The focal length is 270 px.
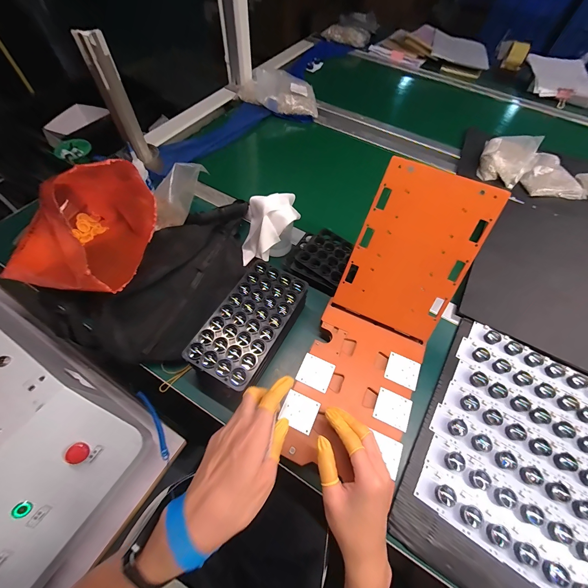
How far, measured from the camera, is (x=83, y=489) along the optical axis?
43.5cm

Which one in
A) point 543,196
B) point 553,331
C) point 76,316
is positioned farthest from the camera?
point 543,196

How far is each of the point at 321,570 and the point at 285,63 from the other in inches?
55.75

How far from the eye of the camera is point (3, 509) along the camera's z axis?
38.1 centimetres

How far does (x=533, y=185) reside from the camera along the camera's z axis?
0.676 m

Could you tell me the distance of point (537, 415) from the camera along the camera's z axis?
0.405 metres

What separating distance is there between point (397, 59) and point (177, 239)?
3.646ft

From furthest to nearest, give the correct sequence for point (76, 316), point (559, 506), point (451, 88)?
1. point (451, 88)
2. point (76, 316)
3. point (559, 506)

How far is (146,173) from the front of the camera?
0.570 m

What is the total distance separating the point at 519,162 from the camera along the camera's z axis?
67.2 centimetres

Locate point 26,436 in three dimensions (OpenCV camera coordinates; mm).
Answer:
(-389, 207, 398)

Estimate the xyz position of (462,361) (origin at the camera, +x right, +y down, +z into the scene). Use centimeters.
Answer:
(28.1, 11.3, 45.4)

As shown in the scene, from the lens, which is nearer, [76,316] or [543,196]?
[76,316]

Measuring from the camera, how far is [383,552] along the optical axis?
0.290 m

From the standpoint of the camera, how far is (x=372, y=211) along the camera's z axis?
1.333 ft

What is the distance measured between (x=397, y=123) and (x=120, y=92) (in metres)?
1.014

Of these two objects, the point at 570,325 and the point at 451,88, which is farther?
the point at 451,88

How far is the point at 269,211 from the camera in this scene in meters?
0.459

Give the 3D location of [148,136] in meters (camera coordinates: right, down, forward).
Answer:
(-0.381, -0.414, 0.717)

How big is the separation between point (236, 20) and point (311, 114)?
31.7cm

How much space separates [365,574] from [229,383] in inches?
9.59

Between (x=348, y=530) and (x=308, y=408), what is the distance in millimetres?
136

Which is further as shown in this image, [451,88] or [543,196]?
[451,88]
